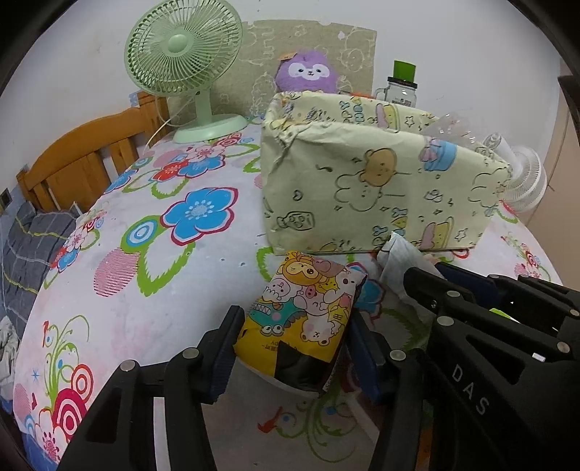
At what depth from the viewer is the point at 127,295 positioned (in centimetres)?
14.1

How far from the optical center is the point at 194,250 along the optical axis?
0.174 meters

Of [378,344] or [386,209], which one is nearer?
[378,344]

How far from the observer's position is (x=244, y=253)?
17.1 centimetres

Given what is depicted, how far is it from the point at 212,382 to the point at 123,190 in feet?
1.105

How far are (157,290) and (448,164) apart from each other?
0.218 m

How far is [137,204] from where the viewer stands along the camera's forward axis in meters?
0.229

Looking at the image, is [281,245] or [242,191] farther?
[242,191]

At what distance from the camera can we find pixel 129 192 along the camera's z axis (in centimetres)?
25.4

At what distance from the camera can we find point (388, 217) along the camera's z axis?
13.7 cm

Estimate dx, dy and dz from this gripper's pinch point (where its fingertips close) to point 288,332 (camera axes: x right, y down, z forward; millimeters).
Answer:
(-1, 2, -30)

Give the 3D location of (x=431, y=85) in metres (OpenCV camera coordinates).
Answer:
(0.414, -0.498, 0.421)

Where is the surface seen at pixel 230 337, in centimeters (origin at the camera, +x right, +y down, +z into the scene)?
(-2.7, 3.7, 9.0)

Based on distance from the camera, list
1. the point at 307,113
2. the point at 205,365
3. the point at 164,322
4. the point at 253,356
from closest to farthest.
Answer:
1. the point at 205,365
2. the point at 253,356
3. the point at 164,322
4. the point at 307,113

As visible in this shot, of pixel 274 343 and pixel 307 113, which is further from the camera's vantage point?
pixel 307 113

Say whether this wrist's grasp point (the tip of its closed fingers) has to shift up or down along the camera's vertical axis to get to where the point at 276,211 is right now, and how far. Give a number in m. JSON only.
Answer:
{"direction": "up", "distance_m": 0.060}

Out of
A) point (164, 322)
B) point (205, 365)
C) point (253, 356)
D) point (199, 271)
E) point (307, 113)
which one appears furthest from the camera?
point (307, 113)

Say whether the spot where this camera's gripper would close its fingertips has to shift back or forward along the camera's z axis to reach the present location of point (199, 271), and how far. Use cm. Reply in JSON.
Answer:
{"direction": "forward", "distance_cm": 2.9}

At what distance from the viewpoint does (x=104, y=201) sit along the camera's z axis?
24.3cm

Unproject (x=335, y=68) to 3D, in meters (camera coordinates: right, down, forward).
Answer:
(0.110, -0.474, 0.420)

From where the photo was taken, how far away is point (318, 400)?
0.327ft

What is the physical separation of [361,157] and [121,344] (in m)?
0.193

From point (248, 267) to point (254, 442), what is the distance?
0.119 metres

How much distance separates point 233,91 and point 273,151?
20.73 inches

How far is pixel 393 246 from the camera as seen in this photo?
5.44 inches

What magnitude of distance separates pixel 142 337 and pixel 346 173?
164 mm

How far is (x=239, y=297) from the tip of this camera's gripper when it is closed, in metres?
0.038
